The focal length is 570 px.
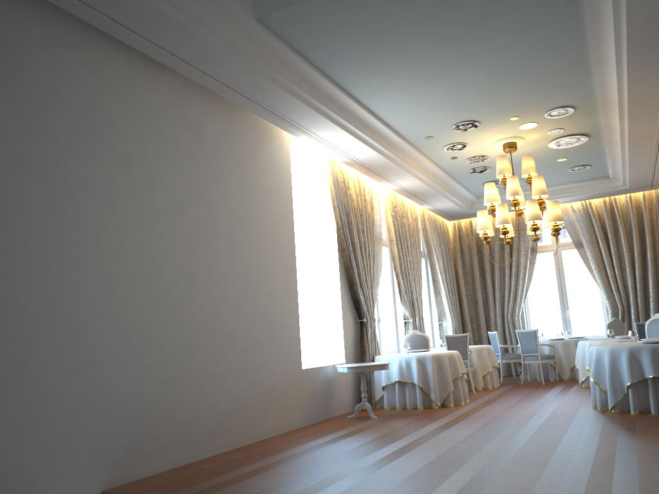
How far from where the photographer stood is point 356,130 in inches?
326

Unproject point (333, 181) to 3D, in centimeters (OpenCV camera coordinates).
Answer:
(6, -111, 958)

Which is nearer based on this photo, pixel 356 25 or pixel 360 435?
pixel 356 25

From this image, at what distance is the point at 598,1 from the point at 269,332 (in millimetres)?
5218

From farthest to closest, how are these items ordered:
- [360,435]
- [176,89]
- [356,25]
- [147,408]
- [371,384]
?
1. [371,384]
2. [360,435]
3. [176,89]
4. [356,25]
5. [147,408]

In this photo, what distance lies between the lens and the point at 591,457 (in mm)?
4927

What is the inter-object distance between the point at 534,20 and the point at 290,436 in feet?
18.1

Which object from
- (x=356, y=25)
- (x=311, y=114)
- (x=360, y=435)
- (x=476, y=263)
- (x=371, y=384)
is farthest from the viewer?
(x=476, y=263)

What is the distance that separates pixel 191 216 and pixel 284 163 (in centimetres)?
231

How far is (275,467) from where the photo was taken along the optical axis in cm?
530

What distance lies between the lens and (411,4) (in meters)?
5.58

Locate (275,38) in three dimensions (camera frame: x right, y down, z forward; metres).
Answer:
(-0.57, -2.18, 5.97)

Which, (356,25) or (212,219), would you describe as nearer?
(356,25)

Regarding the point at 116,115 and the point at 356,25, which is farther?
the point at 356,25

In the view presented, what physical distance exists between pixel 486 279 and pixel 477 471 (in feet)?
33.8

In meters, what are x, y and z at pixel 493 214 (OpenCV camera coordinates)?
(2.75, -0.54, 9.57)

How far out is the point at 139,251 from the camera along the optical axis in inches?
219

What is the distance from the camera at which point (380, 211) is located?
1101 cm

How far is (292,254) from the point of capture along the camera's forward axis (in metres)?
8.13

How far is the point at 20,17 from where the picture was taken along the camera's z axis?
472cm

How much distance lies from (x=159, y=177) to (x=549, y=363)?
945 cm

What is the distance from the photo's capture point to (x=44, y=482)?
4373 millimetres

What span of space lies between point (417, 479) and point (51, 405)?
296 centimetres
